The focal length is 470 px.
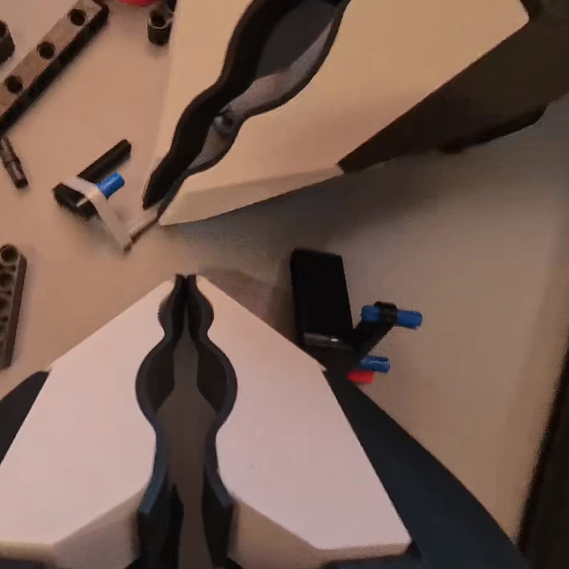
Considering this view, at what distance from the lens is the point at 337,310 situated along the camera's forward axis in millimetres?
150

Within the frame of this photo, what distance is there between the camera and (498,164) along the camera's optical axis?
200 mm

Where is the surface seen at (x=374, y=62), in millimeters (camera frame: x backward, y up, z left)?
(-106, 44, -16)

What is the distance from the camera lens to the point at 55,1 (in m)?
0.16

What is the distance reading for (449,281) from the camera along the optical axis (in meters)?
0.18

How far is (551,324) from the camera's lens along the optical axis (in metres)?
0.19

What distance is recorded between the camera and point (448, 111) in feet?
0.34

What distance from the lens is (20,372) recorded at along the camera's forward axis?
13.1 centimetres

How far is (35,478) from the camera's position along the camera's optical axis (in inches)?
2.50

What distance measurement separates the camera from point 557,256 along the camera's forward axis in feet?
0.65
